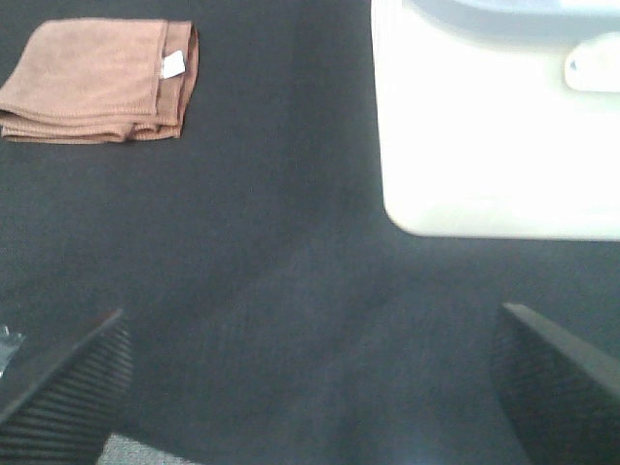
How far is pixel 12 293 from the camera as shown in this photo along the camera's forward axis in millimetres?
373

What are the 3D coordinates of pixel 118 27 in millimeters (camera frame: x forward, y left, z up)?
(528, 209, 223)

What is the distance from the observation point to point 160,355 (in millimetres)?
349

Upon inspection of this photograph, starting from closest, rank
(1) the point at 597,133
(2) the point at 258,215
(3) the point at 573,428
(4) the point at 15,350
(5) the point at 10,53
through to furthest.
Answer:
(3) the point at 573,428
(1) the point at 597,133
(4) the point at 15,350
(2) the point at 258,215
(5) the point at 10,53

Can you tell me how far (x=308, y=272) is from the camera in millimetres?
386

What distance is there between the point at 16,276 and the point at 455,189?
1.108 ft

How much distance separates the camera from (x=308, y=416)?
32.8cm

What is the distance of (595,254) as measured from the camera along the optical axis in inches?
15.66

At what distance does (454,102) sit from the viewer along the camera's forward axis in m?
0.276

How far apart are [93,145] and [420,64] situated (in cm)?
32.7

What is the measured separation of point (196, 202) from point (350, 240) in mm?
138

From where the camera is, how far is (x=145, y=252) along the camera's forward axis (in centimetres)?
39.4

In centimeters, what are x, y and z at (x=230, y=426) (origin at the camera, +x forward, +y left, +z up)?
(32.4, 5.2, -12.6)

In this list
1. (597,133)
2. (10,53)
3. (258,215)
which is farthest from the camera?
(10,53)

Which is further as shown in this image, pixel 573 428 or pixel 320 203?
pixel 320 203

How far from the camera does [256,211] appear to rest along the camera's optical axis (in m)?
0.418

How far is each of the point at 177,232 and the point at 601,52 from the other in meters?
0.317

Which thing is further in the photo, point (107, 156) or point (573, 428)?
point (107, 156)

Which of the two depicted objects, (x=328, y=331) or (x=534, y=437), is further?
(x=328, y=331)

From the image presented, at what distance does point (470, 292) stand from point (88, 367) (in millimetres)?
332

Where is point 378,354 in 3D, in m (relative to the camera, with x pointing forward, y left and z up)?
(0.351, -0.049, -0.087)

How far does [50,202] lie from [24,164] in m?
0.055

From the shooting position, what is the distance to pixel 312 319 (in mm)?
365
